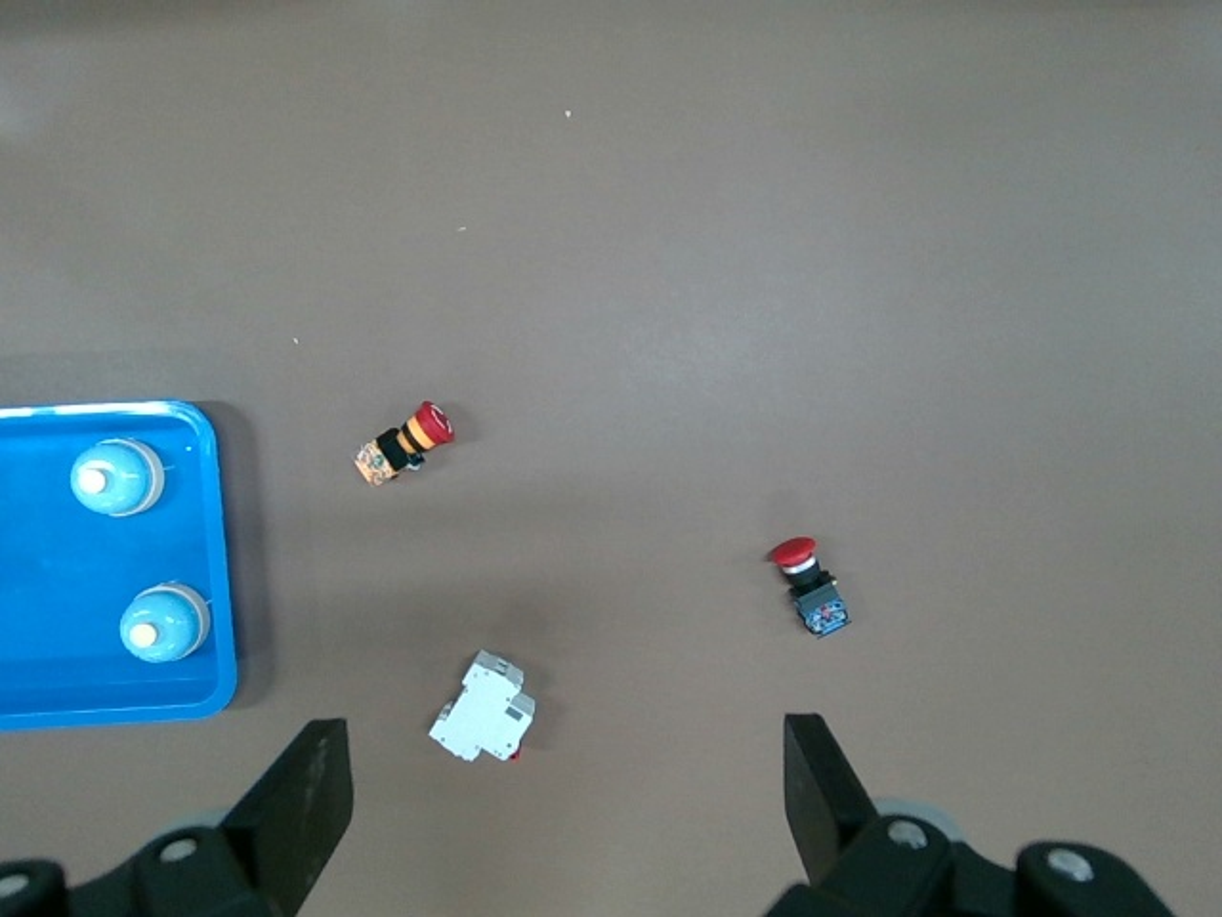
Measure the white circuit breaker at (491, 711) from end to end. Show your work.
Real size ≈ 8.4 cm
Endpoints: (462, 757), (518, 669)
Size in the image = √((518 − 462)² + (757 − 669)²) = 104 px
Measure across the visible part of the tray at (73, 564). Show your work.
Real size ≈ 26.2 cm
Endpoints: (105, 405), (119, 722)
Size in the image = √((119 − 105)² + (722 − 405)²) = 317 px
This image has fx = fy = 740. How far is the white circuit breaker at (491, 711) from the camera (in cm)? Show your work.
Depth = focal length × real size ÷ size in the image = 740 × 8.4 ÷ 104 = 59.8 cm
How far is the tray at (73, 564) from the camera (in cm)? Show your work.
Depth = focal length × real size ÷ size in the image = 740 × 26.2 ÷ 317 = 61.2 cm
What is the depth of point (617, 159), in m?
0.607
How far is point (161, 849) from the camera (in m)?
0.103
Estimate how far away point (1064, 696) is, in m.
0.646
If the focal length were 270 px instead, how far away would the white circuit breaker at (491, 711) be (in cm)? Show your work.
Depth = focal length × real size ÷ size in the image = 270 × 8.4 ÷ 104 = 21.8 cm
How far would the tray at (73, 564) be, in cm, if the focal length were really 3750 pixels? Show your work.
Depth = focal length × real size ÷ size in the image = 3750 × 26.2 ÷ 317 = 309.9 cm
